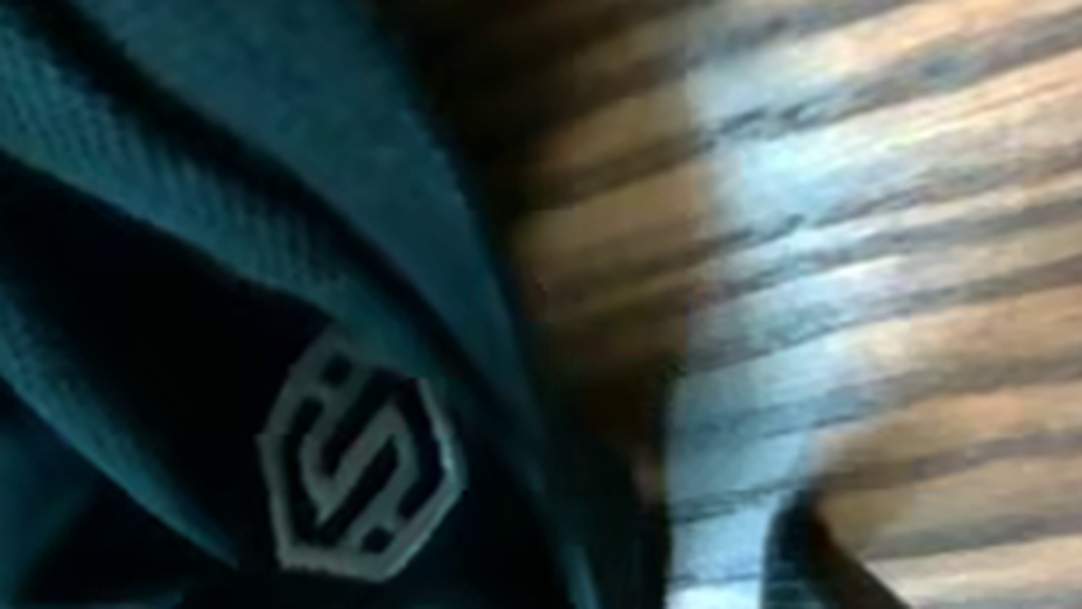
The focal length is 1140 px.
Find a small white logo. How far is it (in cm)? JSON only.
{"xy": [358, 449], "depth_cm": 8.3}
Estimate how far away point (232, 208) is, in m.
0.071
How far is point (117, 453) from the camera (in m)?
0.081
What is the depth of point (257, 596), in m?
0.079
